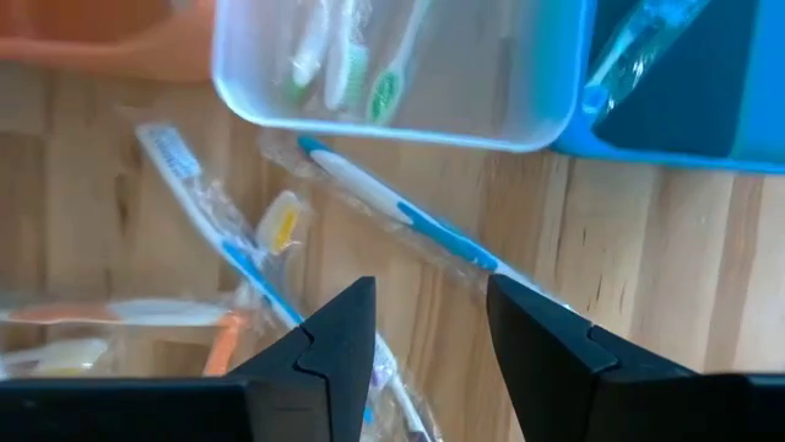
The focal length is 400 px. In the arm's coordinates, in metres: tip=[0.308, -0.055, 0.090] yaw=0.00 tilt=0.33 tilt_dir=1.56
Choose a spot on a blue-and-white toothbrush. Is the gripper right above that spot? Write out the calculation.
Blue-and-white toothbrush: pixel (399, 213)
Spot straight below the gripper: (420, 251)
Offset right in the image ≈ -0.011 m
Offset up in the image ≈ 0.020 m
Image right, in the arm's axes = (cos(yaw), sin(yaw)) = (cos(0.00), sin(0.00)) = (1.000, 0.000)
Image up, in the arm's axes = (-sin(yaw), cos(yaw)) = (0.000, 1.000)
Move = offset right × image right + offset up × image up = -0.011 × (1.000, 0.000) + 0.020 × (0.000, 1.000) = (-0.011, 0.020) m
New position = tip + move = (0.308, -0.055) + (-0.011, 0.020) = (0.297, -0.035) m
Distance to move = √((-0.011)² + 0.020²) = 0.023 m
Lined up (within 0.02 m)? 0.023 ≥ 0.02, so no
